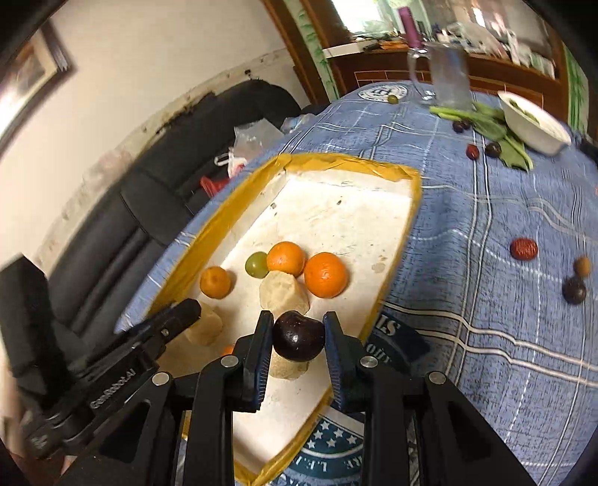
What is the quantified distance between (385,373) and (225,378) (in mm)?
55

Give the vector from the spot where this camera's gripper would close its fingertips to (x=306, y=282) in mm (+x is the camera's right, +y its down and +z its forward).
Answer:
(7, -17, 51)

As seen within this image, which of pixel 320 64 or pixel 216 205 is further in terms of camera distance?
pixel 320 64

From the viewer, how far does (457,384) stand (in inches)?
4.15

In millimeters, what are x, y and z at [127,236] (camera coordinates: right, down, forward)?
(-697, -91, 762)

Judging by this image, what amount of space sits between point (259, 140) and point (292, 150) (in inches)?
14.54

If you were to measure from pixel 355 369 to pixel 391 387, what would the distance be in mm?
16

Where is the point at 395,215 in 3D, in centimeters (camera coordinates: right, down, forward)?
(10.0, -4.2, 21.0)

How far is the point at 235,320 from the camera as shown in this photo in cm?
20.8

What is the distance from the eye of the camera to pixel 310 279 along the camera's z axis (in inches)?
6.93

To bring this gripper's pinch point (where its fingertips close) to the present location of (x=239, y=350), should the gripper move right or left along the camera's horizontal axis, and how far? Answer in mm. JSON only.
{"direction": "left", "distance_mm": 24}

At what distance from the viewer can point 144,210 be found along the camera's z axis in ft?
2.56

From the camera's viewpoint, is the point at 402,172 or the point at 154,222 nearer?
the point at 402,172

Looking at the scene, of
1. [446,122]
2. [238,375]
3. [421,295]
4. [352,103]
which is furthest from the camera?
[352,103]

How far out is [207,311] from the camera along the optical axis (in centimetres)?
19.3

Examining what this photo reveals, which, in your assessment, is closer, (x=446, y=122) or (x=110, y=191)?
(x=446, y=122)

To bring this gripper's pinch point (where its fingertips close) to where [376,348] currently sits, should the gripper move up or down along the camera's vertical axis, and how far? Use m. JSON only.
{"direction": "down", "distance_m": 0.029}

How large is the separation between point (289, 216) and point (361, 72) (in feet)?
3.76

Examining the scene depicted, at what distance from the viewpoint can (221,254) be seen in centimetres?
25.8

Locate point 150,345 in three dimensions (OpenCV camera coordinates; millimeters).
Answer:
(-82, 50, 105)

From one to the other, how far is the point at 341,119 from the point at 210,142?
75.2 centimetres

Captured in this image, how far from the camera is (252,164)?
0.38 m

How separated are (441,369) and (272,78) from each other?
168.6 centimetres

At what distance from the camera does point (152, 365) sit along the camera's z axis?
0.09 m

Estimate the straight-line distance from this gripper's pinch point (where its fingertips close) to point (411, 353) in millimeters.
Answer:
83

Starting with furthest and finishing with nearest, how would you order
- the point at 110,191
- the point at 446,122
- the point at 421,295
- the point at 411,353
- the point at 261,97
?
the point at 261,97 → the point at 110,191 → the point at 446,122 → the point at 421,295 → the point at 411,353

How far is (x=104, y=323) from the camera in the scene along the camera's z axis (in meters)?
0.71
